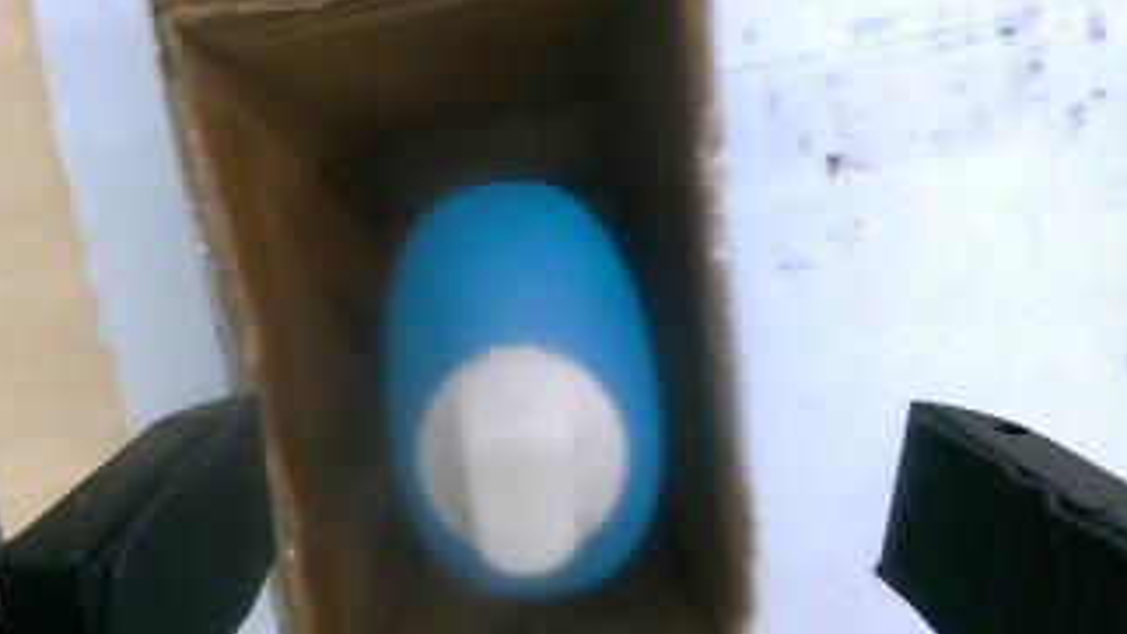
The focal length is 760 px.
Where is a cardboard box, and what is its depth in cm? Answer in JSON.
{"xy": [362, 99], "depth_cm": 21.5}
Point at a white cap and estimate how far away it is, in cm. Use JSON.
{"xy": [523, 443], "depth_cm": 14.3}
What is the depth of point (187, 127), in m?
0.140
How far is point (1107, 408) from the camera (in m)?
0.299
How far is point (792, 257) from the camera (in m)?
0.297
